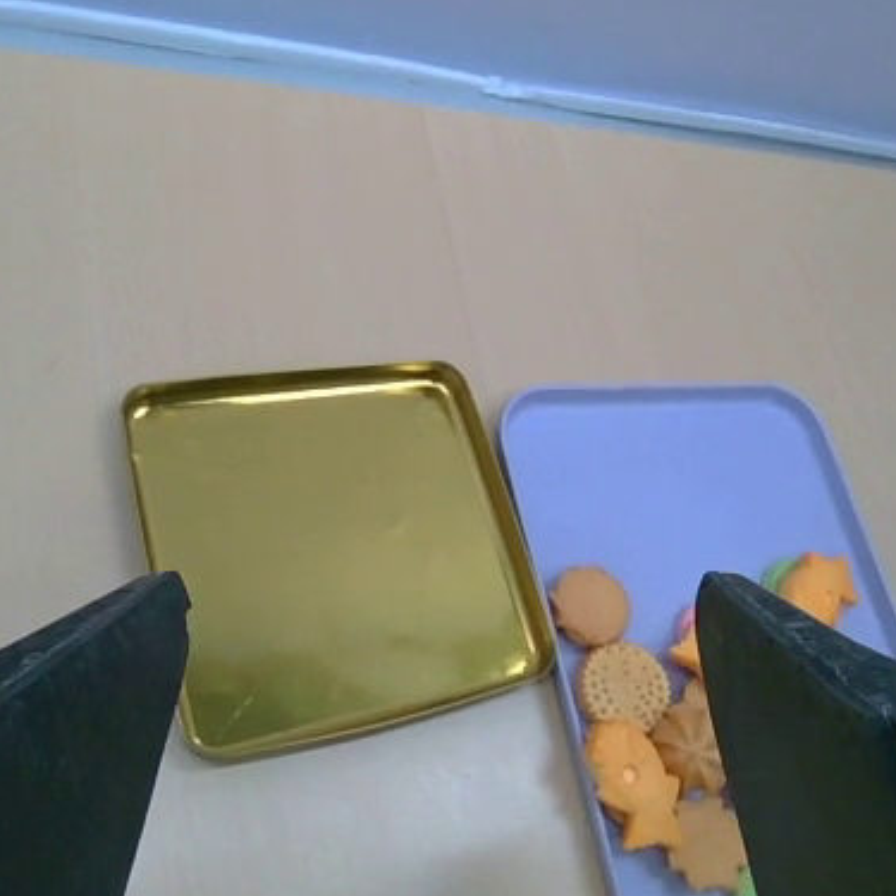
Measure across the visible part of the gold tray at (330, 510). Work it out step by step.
Physical size ≈ 17.6 cm
Edge pixels: (304, 373), (377, 726)
Apparent size = √((377 - 304)² + (726 - 373)²) = 360 px
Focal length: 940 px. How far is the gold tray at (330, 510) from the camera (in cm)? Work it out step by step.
Distance from the camera = focal length · physical size / apparent size = 940 · 17.6 / 360 = 46.0 cm
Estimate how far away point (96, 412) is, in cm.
42.7
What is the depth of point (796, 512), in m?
0.55
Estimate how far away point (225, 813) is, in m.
0.37
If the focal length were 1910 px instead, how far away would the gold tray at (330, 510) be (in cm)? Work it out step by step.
Distance from the camera = focal length · physical size / apparent size = 1910 · 17.6 / 360 = 93.4 cm
